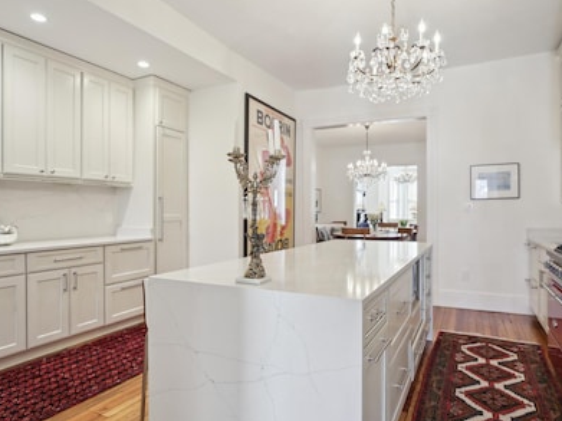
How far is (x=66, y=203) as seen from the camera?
367cm

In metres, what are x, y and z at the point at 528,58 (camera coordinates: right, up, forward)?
(2.84, 1.75, 4.17)

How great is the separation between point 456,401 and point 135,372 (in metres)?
2.21

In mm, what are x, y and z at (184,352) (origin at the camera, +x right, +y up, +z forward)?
(-393, -579, 1508)

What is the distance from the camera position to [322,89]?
5.42 metres

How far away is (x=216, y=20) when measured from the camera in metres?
3.46

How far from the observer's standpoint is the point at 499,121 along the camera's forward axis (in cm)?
432

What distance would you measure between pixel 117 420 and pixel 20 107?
2551 millimetres

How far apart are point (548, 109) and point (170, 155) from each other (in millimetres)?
4302

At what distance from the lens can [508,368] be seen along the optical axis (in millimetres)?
2735

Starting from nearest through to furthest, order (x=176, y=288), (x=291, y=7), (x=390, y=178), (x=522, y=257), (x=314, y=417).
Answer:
(x=314, y=417)
(x=176, y=288)
(x=291, y=7)
(x=522, y=257)
(x=390, y=178)

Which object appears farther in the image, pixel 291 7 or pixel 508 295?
pixel 508 295

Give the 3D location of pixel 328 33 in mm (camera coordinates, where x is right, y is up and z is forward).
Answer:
(483, 1805, 3706)

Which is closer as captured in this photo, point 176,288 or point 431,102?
point 176,288

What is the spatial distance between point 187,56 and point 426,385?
337 centimetres

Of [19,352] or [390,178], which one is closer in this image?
[19,352]

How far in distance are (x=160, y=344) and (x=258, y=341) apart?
489 millimetres

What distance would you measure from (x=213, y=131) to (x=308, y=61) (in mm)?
1434

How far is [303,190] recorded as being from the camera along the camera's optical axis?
5.62m

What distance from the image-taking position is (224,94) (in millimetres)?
4263

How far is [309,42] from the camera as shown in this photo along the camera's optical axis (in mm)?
3908

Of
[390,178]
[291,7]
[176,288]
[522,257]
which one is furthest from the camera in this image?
[390,178]

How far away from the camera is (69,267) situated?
3126 millimetres
